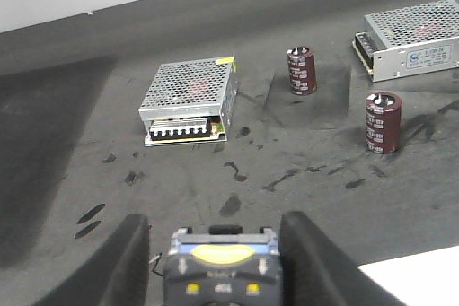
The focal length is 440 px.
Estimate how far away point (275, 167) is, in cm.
43.7
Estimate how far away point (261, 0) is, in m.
0.797
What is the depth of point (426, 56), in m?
0.496
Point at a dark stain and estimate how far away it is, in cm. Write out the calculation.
Location: (232, 205)
Endpoints: (224, 217), (238, 197)
Size in pixels = √((238 - 224)² + (217 - 197)²) = 24 px
True size ≈ 2.3 cm
Depth = focal length · true size / size in pixels = 440 · 2.3 / 24 = 42.2 cm
